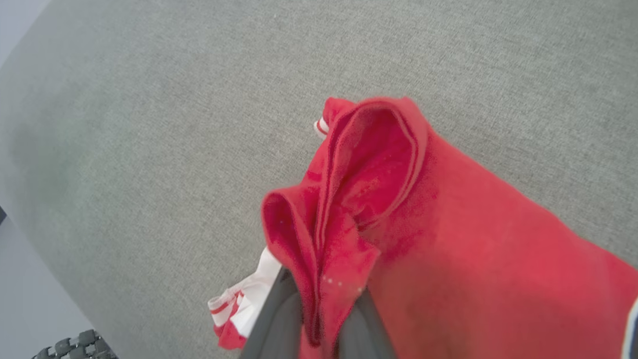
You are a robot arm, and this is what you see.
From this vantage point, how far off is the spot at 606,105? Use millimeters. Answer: 156 millimeters
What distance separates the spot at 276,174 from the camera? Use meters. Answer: 0.189 meters
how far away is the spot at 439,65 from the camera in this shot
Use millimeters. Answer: 186 millimeters
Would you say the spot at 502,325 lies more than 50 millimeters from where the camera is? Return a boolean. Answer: true
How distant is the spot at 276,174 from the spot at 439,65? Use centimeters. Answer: 12.6 centimeters
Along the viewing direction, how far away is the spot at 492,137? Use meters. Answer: 0.164 meters
